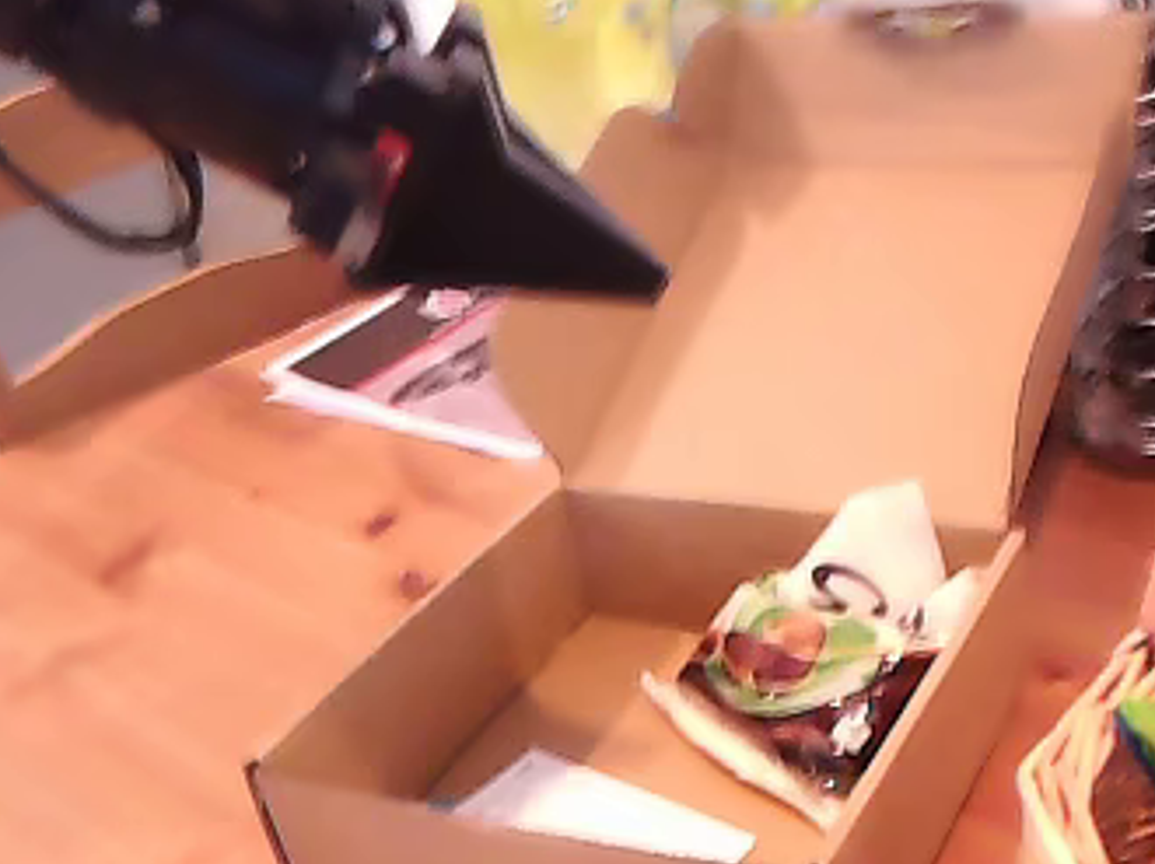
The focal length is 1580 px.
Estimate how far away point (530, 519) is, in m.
0.63
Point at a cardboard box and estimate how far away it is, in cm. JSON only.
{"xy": [876, 215], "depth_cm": 68.8}
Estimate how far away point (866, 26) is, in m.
0.69
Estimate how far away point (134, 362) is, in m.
0.94
